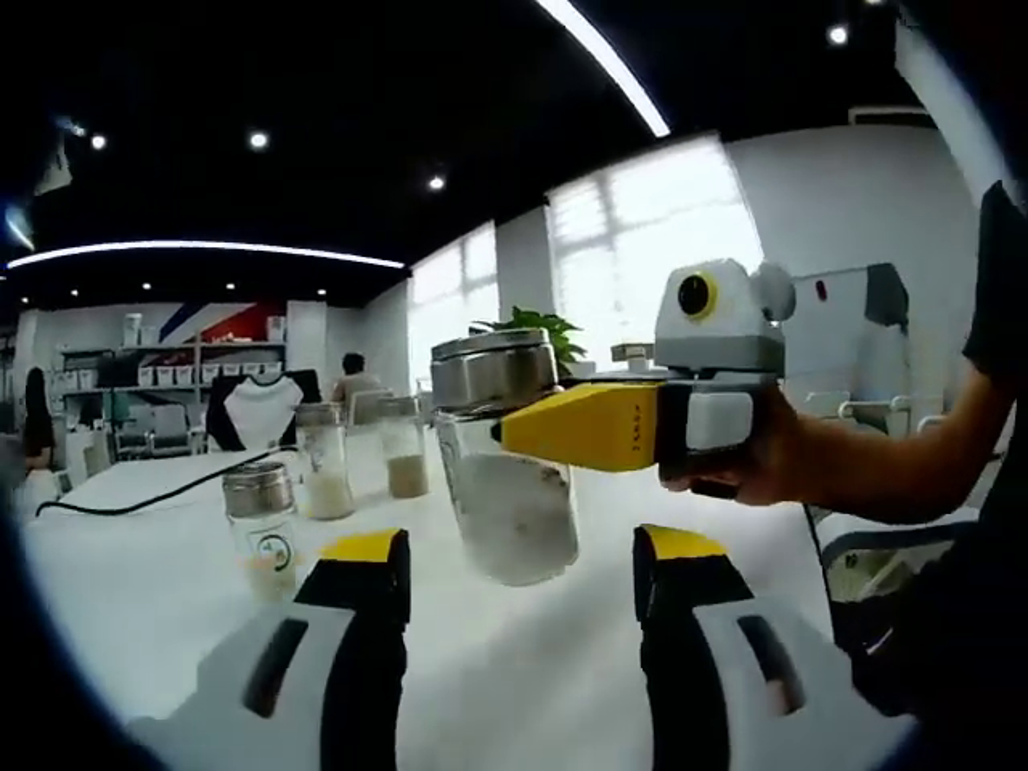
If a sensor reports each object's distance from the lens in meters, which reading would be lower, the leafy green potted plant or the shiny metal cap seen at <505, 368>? the shiny metal cap
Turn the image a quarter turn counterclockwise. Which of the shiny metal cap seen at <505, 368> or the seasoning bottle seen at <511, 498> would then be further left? the shiny metal cap
